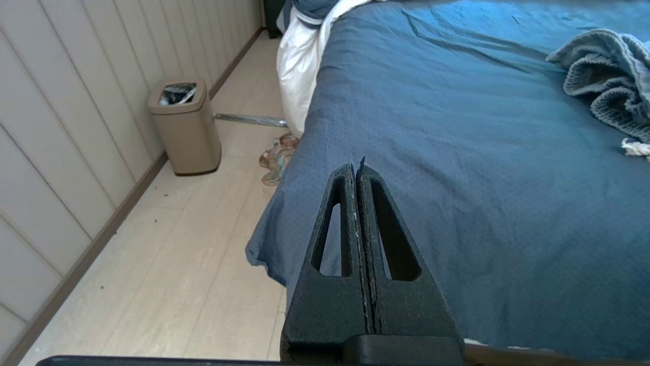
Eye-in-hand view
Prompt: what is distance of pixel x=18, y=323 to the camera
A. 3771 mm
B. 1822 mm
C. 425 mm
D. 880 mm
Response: D

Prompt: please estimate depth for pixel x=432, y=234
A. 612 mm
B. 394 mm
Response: B

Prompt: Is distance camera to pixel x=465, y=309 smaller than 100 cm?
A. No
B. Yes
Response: B

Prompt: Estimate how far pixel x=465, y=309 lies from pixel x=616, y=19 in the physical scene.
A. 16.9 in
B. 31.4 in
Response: B

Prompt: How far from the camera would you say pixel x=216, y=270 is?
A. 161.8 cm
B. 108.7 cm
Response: B

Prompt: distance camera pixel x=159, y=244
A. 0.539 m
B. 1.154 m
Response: B

